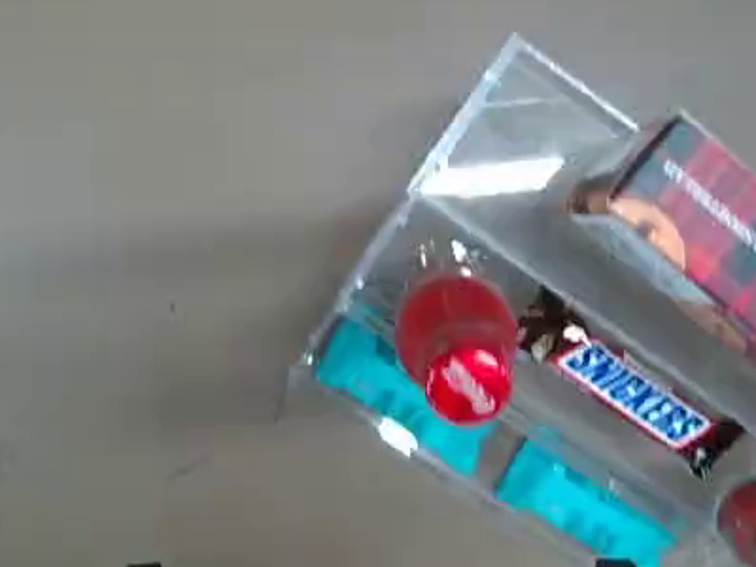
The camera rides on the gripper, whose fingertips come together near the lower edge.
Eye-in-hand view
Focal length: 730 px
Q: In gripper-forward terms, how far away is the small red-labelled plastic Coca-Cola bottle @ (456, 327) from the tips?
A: roughly 3.6 in
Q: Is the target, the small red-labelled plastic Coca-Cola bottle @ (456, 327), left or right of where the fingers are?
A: right
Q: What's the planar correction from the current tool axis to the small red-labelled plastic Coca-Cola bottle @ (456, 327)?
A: 0.7 in right, 1.5 in up
